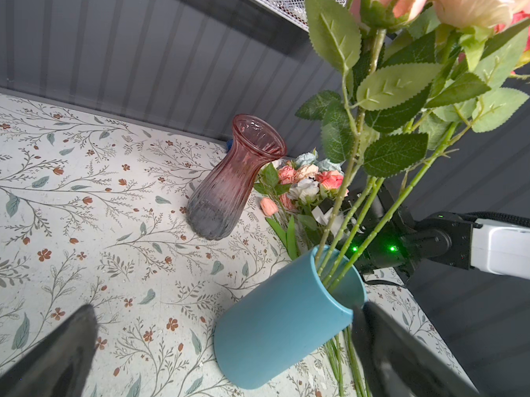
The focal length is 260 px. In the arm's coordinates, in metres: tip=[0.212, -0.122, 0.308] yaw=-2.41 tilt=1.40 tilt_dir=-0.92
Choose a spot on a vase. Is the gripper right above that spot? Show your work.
Vase: pixel (285, 318)
Going straight down, the gripper lands: below the image
Offset right in the image ≈ 0.141 m
Offset up in the image ≈ 0.087 m
Image right, in the arm's axes = (cos(yaw), sin(yaw)) = (cos(-2.41), sin(-2.41)) = (-0.744, -0.668)
Image up, in the arm's axes = (-sin(yaw), cos(yaw)) = (0.668, -0.744)
Move = offset right × image right + offset up × image up = 0.141 × (-0.744, -0.668) + 0.087 × (0.668, -0.744) = (-0.047, -0.159) m
Target = tip + move = (0.212, -0.122) + (-0.047, -0.159) = (0.165, -0.281) m
Distance to move = √((-0.047)² + (-0.159)²) = 0.166 m
Lined up (within 0.02 m)? 0.166 ≥ 0.02, so no
